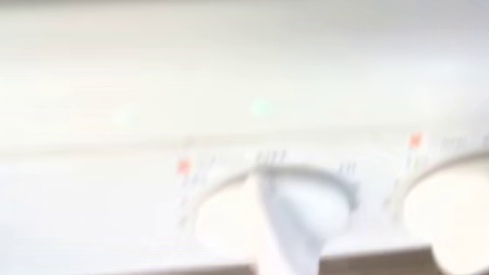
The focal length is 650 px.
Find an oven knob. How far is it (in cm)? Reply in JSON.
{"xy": [272, 218], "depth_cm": 20.0}
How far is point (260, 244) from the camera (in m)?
0.201
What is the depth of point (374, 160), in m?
0.208
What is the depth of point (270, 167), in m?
0.204
